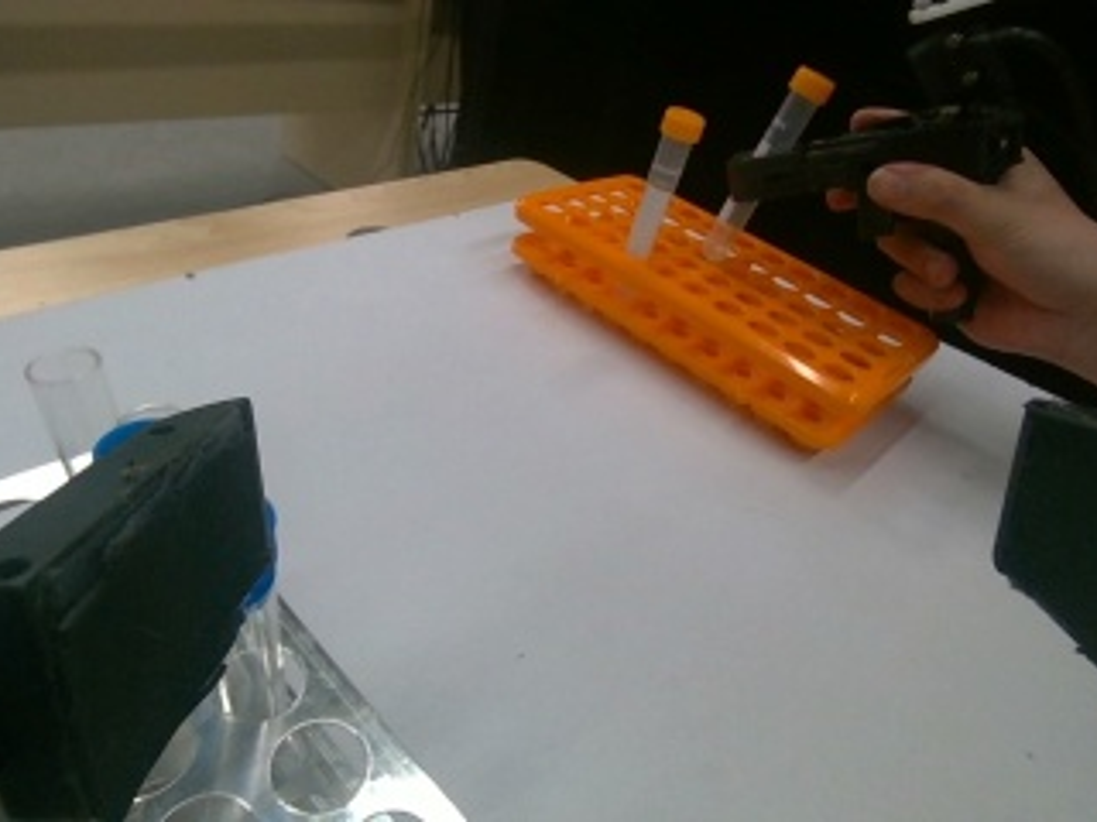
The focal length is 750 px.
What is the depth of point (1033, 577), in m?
0.088
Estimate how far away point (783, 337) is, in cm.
38.9
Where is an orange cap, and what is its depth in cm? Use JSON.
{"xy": [680, 118], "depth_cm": 37.9}
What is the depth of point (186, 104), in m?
1.471
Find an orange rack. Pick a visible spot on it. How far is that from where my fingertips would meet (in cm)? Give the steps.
Where the fingertips would meet: pixel (619, 453), depth ≈ 11.2 cm
Orange rack: pixel (776, 333), depth ≈ 39.1 cm
Ahead = object depth − fingertip depth = 39.1 − 11.2 = 27.9 cm
Right of the fingertips ≈ 11.0 cm
Down from the fingertips ≈ -4.6 cm
Distance = √(ahead² + right² + down²) = √(27.9² + 11.0² + (-4.6)²) = 30.3 cm
